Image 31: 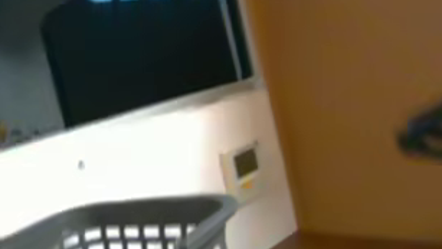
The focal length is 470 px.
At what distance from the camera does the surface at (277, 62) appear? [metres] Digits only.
1.130

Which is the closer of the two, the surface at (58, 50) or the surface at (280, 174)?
surface at (58, 50)

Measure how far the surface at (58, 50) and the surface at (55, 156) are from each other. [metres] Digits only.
0.181

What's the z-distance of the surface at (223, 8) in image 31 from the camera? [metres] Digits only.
1.087

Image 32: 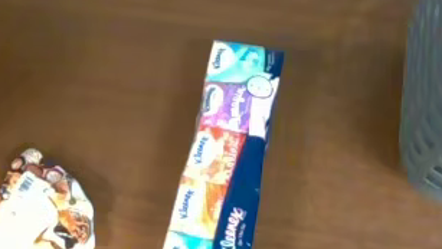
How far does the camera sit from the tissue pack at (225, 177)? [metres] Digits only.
0.435

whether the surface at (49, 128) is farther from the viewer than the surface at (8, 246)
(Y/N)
Y

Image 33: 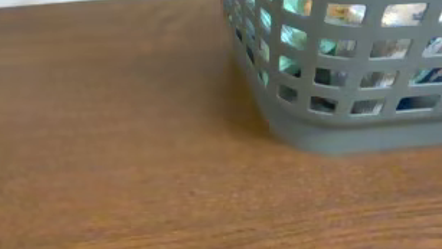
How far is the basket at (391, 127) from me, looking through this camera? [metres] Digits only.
0.361

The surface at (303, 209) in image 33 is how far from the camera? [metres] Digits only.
0.327

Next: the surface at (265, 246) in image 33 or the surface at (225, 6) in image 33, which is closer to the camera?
surface at (265, 246) in image 33

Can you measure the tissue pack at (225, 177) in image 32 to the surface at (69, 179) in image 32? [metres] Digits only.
0.160

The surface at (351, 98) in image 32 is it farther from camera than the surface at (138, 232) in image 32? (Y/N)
Y

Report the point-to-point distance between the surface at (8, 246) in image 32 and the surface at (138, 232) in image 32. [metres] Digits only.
0.134

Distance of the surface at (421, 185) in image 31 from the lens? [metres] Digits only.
1.001

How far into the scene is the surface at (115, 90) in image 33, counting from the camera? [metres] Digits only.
0.427

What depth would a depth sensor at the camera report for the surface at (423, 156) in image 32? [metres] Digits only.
0.431

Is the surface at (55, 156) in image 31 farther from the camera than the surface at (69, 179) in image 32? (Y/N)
Y

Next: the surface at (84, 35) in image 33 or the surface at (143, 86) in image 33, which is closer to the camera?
surface at (143, 86) in image 33

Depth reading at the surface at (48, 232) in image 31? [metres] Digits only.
0.632

